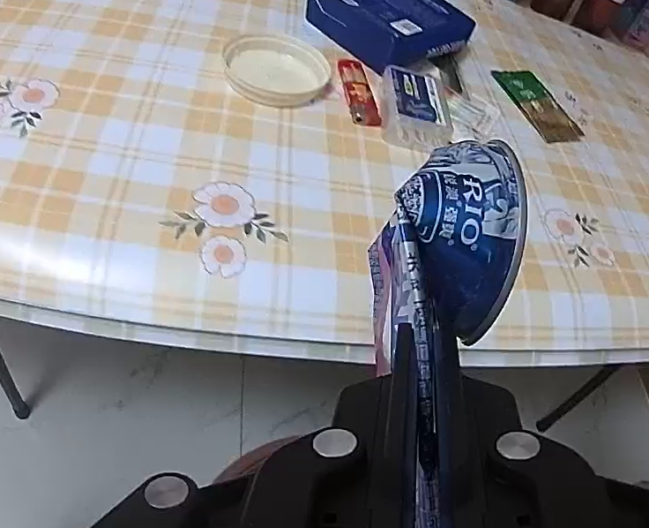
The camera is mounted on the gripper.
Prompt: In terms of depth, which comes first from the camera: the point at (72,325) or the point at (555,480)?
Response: The point at (555,480)

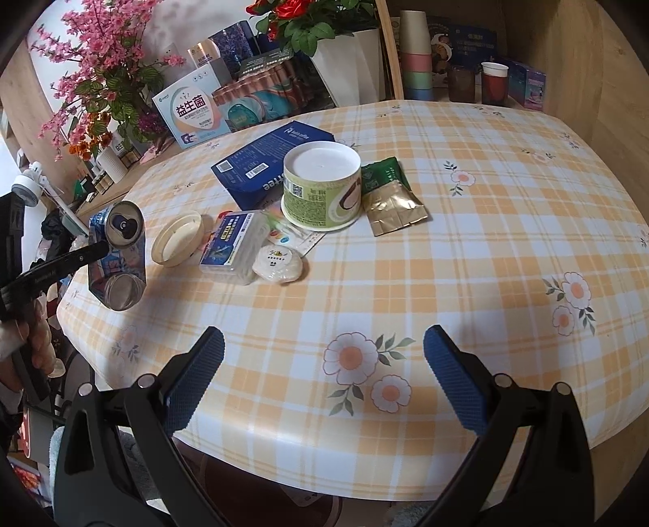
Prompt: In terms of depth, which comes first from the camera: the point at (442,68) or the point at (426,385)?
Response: The point at (426,385)

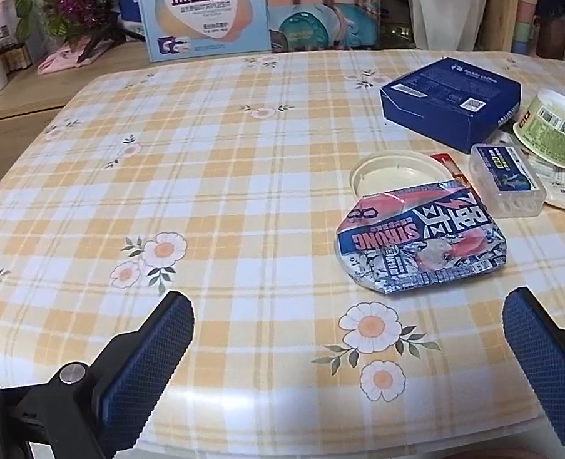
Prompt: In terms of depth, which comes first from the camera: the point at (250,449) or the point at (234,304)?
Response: The point at (250,449)

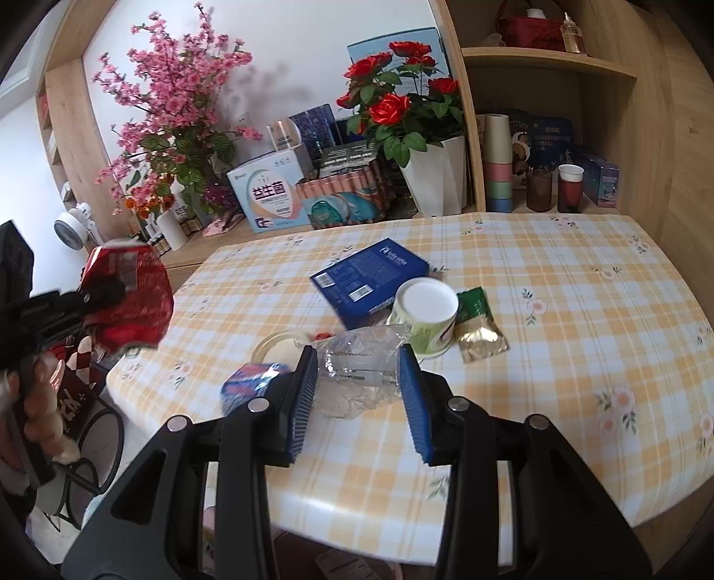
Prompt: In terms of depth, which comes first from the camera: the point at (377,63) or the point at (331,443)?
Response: The point at (331,443)

